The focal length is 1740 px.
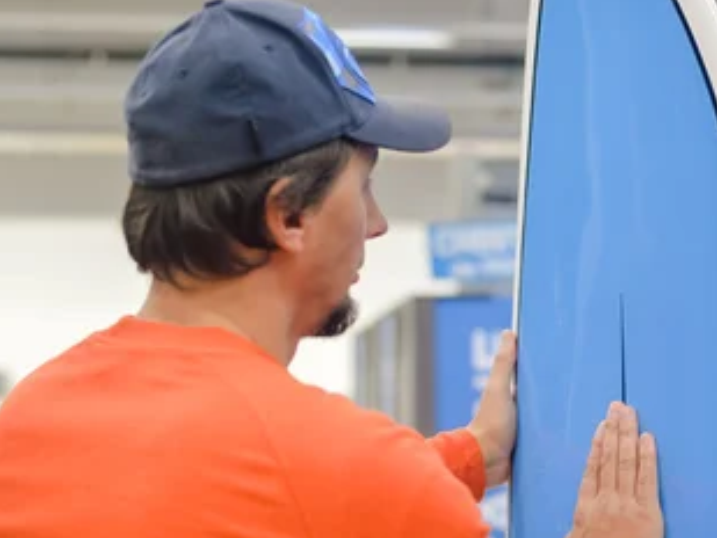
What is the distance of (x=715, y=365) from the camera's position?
138 centimetres

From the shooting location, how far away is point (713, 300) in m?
1.39

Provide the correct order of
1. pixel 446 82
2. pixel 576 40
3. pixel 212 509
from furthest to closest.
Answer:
1. pixel 446 82
2. pixel 576 40
3. pixel 212 509

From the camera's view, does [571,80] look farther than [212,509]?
Yes

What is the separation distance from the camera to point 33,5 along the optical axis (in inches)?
554

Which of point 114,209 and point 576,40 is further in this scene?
point 114,209

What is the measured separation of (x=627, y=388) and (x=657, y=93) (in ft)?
0.85

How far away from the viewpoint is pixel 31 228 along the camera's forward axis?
54.2 ft

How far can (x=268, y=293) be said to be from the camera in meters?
1.39

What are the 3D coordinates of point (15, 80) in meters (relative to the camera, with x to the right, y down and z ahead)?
(-3.02, -1.66, 15.28)

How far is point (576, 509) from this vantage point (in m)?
1.51

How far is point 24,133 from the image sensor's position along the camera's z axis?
15474mm

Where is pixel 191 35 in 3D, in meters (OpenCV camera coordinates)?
(-0.13, -0.19, 1.38)

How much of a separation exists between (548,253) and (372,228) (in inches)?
14.0

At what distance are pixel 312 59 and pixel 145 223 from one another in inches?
7.3

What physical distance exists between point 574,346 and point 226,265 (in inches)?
17.0

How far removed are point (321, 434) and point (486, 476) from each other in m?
0.53

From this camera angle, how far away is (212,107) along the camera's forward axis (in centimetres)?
133

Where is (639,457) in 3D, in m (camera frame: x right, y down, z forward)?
(0.24, 0.16, 1.48)

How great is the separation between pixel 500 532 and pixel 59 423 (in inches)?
174

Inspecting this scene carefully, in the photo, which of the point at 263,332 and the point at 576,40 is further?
the point at 576,40

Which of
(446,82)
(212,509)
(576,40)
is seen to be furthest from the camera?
(446,82)

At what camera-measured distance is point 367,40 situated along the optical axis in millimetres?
11098
